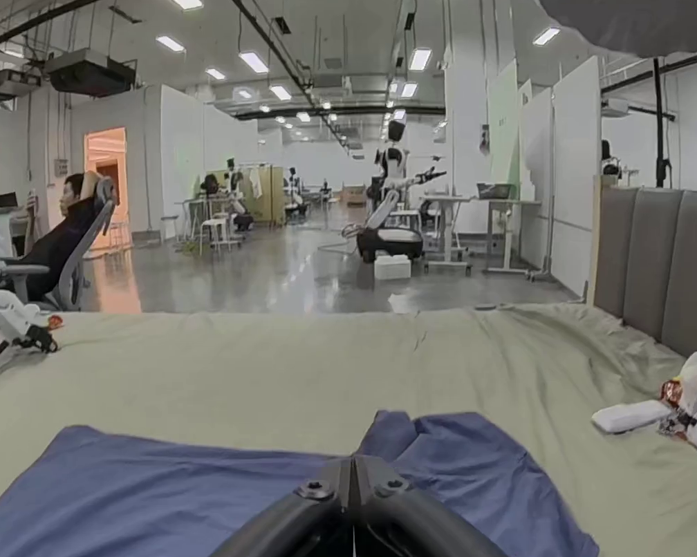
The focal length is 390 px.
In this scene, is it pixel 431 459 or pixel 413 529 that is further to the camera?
pixel 431 459

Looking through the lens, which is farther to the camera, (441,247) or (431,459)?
(441,247)

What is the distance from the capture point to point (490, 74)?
17.048 feet

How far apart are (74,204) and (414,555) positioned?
212.6 cm

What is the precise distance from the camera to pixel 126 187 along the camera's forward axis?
6.234 meters

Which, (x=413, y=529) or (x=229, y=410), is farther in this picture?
(x=229, y=410)

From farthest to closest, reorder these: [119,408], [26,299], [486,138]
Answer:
[486,138] → [26,299] → [119,408]

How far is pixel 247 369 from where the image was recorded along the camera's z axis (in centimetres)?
71.2

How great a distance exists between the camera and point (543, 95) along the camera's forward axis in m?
3.060

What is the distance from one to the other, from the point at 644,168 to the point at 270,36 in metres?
7.437

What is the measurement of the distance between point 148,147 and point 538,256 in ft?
20.614

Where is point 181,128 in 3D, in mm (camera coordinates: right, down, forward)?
(-3024, -2715, 6405)

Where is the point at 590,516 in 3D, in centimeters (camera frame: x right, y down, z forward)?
(25.6, 25.2, 31.4)

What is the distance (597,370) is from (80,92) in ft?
26.576

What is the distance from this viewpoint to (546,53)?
18.294ft

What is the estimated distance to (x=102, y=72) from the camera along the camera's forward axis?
17.339 feet

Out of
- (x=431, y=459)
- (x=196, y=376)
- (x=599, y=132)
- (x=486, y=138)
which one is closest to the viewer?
(x=431, y=459)

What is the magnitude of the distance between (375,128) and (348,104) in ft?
2.539

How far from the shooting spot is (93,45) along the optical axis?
531.6 cm

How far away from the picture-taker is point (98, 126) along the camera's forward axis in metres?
6.022

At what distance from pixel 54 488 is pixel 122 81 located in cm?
753.9

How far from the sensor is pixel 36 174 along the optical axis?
5563 millimetres

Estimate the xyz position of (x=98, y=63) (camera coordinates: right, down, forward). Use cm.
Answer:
(-417.6, -359.6, 508.4)
